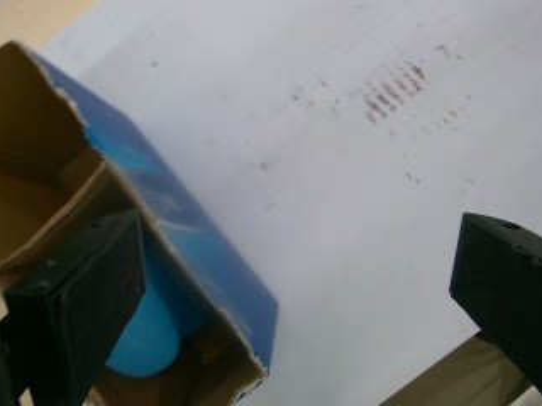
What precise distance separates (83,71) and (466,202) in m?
0.413

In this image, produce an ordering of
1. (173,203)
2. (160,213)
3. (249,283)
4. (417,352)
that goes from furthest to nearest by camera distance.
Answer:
(417,352) > (249,283) > (173,203) > (160,213)

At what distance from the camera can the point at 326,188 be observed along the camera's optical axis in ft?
1.210

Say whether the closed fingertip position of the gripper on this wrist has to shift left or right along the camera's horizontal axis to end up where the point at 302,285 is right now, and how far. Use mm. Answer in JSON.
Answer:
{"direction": "right", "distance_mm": 24}

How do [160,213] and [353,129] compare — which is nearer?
[160,213]

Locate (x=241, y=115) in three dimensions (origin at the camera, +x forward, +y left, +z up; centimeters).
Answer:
(37.3, 3.0, 8.9)

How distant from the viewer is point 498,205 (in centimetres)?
36.5

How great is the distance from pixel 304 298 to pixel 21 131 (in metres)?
0.289

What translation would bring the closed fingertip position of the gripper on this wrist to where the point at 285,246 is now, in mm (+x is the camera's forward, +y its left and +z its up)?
(255, -8, -35)

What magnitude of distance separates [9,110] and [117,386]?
208 mm

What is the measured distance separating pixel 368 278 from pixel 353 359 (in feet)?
0.268

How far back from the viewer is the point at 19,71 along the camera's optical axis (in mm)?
239

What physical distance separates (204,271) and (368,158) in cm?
21.9

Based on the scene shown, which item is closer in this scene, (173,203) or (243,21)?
(173,203)

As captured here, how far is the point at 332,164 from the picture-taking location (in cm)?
36.9

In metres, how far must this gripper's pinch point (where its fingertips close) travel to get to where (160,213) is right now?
0.131

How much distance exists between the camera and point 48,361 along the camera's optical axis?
63 millimetres

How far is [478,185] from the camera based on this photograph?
365 millimetres

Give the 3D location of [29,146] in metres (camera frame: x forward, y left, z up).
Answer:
(0.309, 0.208, 0.049)

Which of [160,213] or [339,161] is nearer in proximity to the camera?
[160,213]

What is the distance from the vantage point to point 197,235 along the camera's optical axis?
10.66 inches

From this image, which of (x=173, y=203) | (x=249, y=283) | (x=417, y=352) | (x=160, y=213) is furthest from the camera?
(x=417, y=352)

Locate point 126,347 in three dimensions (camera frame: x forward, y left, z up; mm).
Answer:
(201, 80, -80)

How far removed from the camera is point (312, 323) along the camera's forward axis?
36.6 cm

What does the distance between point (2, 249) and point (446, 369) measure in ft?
1.393

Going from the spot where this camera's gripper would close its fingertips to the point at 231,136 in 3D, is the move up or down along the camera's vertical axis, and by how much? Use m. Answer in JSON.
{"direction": "up", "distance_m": 0.076}

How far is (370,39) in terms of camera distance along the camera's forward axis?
1.220ft
